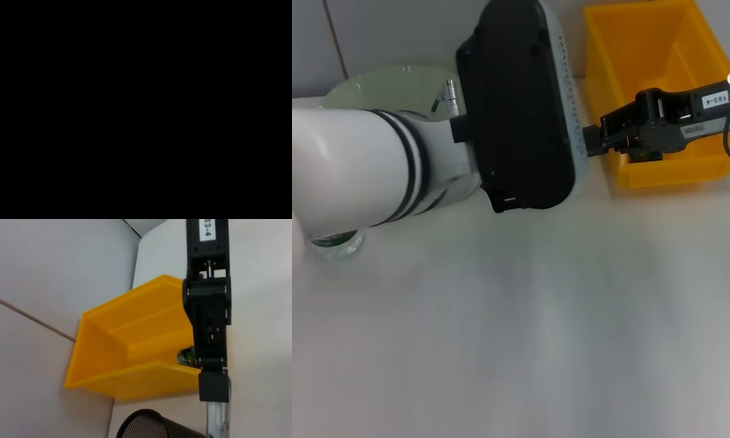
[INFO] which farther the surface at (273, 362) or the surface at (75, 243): the surface at (75, 243)
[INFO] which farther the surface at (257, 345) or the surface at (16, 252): the surface at (16, 252)
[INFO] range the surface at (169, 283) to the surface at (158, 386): 15.0 centimeters
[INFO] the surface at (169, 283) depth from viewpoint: 39.2 centimeters
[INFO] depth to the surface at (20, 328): 41.3 centimeters
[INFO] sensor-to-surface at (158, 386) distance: 40.2 centimeters
